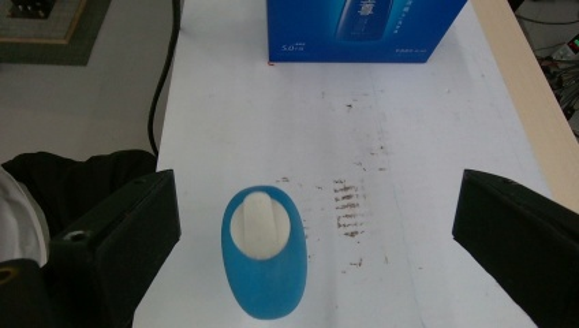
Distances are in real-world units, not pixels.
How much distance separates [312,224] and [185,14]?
1.315ft

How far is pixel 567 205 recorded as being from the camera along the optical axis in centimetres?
38.2

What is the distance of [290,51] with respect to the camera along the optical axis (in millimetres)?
431

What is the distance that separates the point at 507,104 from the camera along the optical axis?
0.435 meters

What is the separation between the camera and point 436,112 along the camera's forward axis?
425 millimetres

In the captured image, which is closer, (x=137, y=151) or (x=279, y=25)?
(x=279, y=25)

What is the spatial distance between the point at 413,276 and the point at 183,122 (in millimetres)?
345

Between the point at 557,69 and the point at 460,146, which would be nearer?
the point at 460,146

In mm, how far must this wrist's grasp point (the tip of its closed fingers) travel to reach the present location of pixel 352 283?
257

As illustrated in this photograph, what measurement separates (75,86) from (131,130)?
33.5cm

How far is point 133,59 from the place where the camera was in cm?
127.7

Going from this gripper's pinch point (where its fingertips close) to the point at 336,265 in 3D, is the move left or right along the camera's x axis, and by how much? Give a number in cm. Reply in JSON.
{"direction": "right", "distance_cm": 4.5}

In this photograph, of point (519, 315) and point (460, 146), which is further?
point (460, 146)

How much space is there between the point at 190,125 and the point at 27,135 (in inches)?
43.96

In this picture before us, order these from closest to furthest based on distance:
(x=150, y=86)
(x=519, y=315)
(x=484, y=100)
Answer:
1. (x=519, y=315)
2. (x=484, y=100)
3. (x=150, y=86)

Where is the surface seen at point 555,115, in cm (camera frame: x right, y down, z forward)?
(39.9, -7.2, 44.1)

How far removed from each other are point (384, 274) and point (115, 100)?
124.2 cm

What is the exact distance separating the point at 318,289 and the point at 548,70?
1.577 m

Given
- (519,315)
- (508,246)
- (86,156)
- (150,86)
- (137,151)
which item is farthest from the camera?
(150,86)

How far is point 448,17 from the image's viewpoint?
0.381 m

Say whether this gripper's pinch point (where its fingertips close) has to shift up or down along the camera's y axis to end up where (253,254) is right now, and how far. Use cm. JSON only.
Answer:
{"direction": "down", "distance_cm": 4.5}

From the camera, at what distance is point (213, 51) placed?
458 millimetres

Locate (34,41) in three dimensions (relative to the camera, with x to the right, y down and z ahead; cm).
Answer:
(-111.1, -53.3, 128.9)

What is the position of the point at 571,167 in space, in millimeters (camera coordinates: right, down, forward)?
(389, 5, 407)

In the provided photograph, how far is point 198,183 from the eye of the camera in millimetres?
370

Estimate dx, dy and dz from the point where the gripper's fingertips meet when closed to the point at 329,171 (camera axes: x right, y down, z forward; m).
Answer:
(0.043, 0.004, 0.269)

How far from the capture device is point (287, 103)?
423mm
